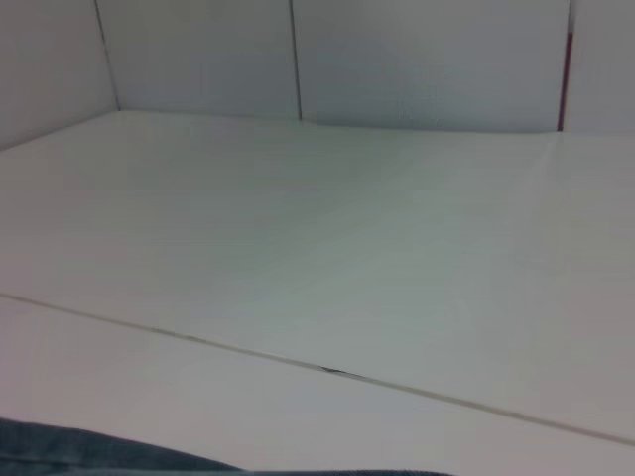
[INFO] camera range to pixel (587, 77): 78.3 centimetres
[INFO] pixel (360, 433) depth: 33.6 centimetres
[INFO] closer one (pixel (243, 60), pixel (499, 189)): pixel (499, 189)
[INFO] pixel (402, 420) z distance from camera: 34.3 centimetres
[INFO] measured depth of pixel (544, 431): 32.9 centimetres
